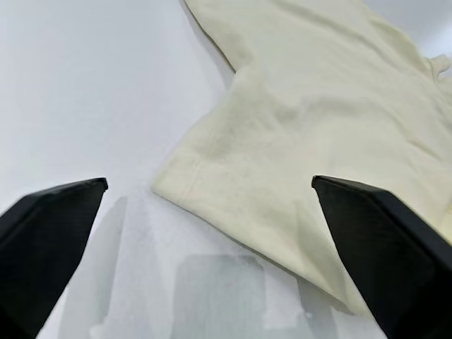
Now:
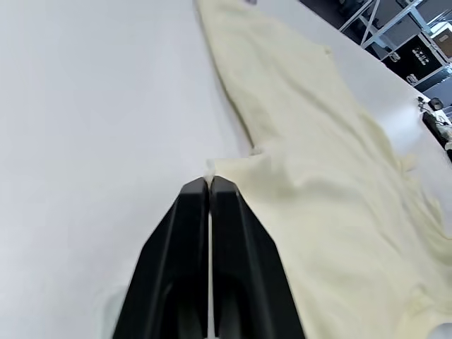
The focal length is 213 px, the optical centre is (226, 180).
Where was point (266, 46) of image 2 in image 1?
out of view
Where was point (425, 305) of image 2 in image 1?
out of view
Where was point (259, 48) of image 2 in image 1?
out of view
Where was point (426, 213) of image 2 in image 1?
out of view
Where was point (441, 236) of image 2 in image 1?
out of view
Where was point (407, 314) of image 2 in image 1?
[441, 225]
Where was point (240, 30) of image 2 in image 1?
out of view
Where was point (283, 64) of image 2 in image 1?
out of view
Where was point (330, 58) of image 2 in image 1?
out of view
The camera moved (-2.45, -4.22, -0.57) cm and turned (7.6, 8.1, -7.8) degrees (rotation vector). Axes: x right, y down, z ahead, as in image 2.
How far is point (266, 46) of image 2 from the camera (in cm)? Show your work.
Same point in image 1: out of view, so can't triangulate
Depth by eye ≈ 30.1 cm
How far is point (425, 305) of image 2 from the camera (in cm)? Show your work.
Same point in image 1: out of view, so can't triangulate
Depth by eye ≈ 22.5 cm
